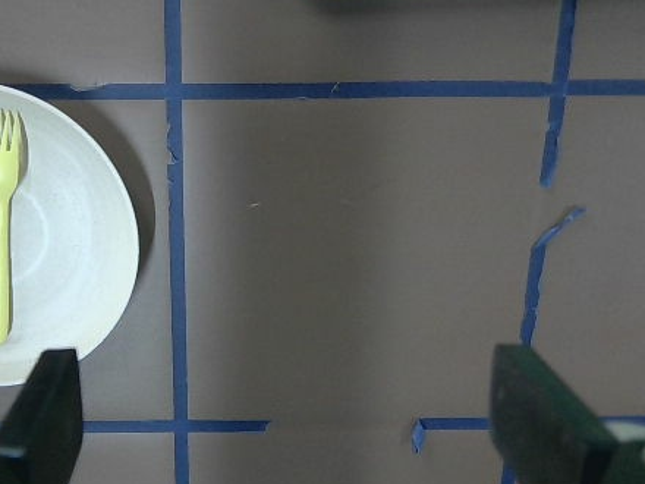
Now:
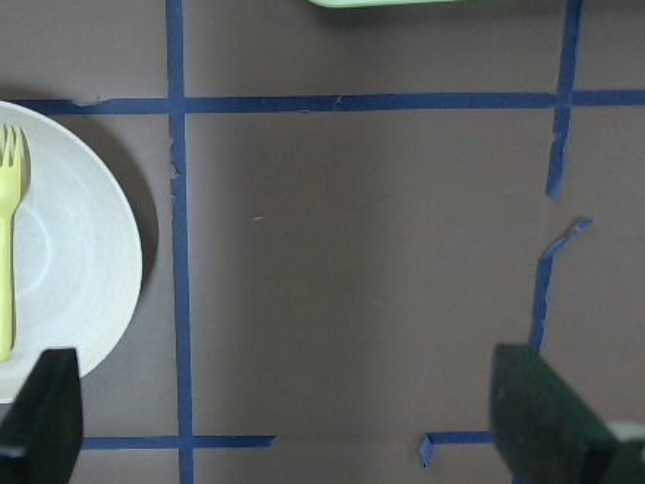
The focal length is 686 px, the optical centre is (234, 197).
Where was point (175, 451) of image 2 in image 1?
[170, 435]
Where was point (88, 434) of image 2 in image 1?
[86, 419]
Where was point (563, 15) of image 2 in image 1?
[560, 4]
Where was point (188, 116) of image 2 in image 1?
[185, 102]
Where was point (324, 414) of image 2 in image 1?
[318, 399]
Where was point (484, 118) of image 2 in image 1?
[480, 106]
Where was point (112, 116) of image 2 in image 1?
[110, 102]
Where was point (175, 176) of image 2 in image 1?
[172, 162]
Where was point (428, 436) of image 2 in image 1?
[421, 421]
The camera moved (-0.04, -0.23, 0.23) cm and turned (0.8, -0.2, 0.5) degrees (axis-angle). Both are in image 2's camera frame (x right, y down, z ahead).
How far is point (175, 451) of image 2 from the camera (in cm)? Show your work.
Same point in image 1: (170, 435)
Lens distortion: small
Corrected for the turn = (170, 435) rotated by (-0.8, 0.2, -0.5) degrees = (174, 446)
Disparity in y = 446 - 451 = -5 px, too small to triangulate
Depth by eye ≈ 48.4 cm
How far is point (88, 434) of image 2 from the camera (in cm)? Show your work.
Same point in image 1: (86, 419)
Lens distortion: small
Corrected for the turn = (86, 419) rotated by (-0.8, 0.2, -0.5) degrees = (90, 431)
Disparity in y = 431 - 434 = -3 px, too small to triangulate
Depth by eye ≈ 48.2 cm
